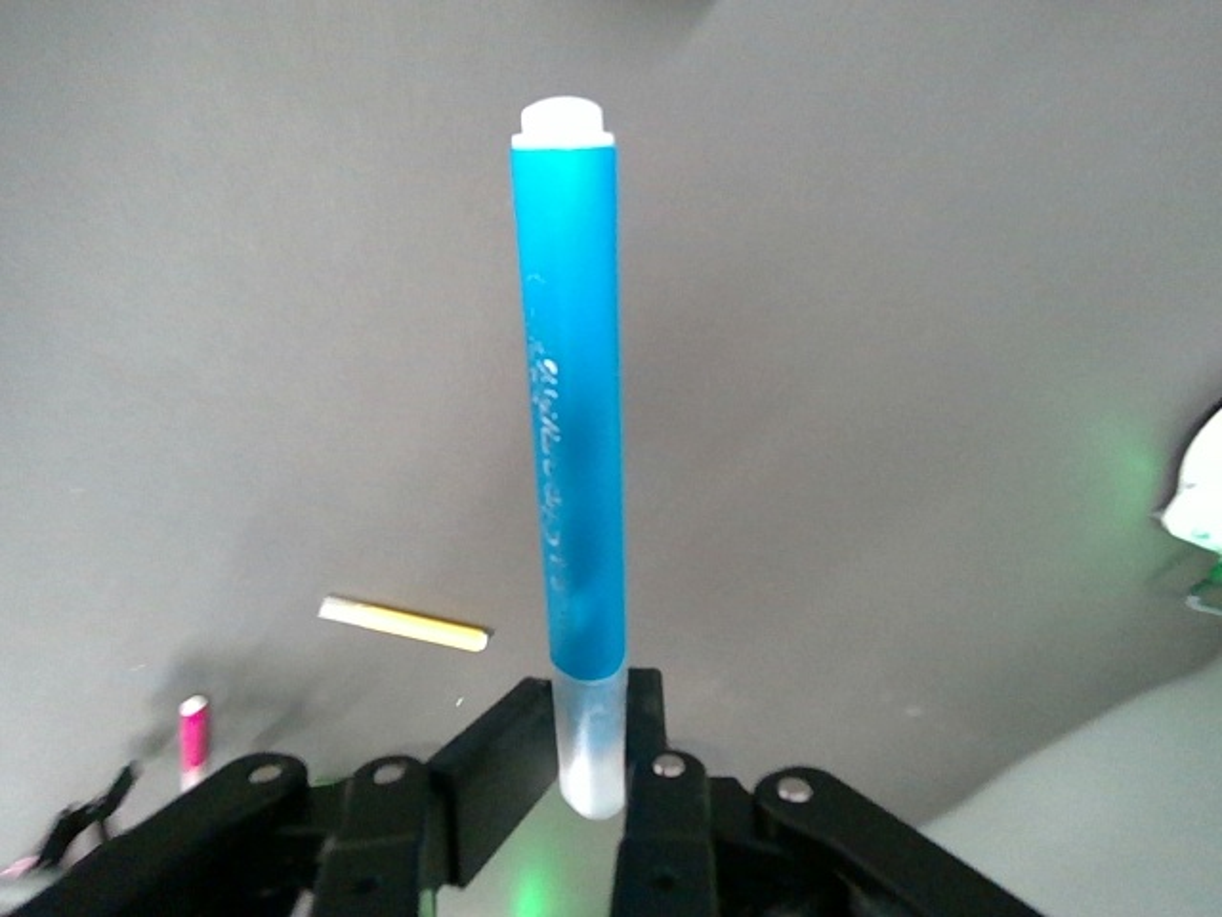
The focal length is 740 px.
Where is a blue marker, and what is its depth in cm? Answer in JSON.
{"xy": [562, 157], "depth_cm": 9.3}
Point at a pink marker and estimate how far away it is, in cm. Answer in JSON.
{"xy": [193, 711], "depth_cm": 66.7}
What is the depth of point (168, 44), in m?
0.362
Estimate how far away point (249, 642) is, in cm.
62.2
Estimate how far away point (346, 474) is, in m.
0.522
